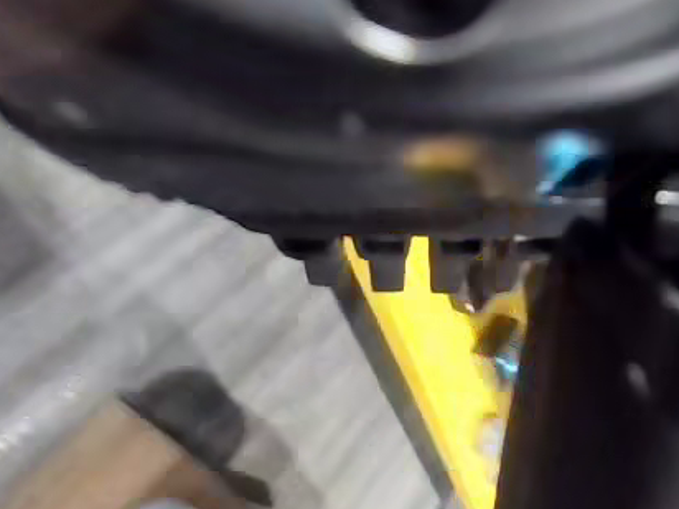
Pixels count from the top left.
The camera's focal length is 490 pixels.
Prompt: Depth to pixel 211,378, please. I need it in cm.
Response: 78.7 cm

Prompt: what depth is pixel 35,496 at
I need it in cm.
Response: 64.5 cm

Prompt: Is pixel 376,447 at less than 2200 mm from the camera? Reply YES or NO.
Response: YES

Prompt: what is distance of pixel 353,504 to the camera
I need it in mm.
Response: 1071 mm

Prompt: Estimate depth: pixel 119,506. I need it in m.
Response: 0.574 m

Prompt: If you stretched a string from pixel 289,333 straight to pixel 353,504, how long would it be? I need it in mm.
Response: 491 mm

